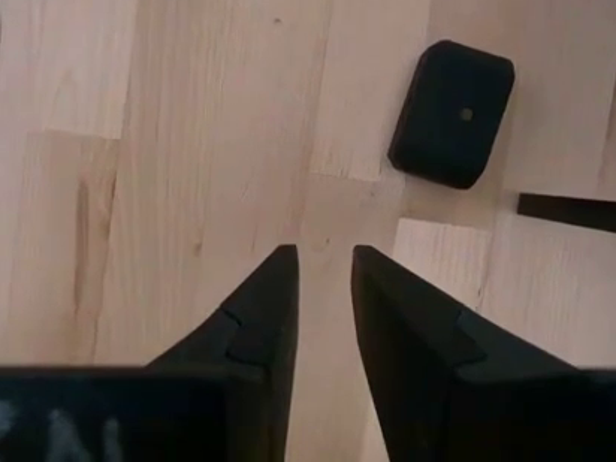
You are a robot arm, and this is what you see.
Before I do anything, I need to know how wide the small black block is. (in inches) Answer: Around 1.7 inches across.
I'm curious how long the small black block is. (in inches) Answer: I'd say 2.4 inches.
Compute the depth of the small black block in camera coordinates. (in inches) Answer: Maybe 8.4 inches.
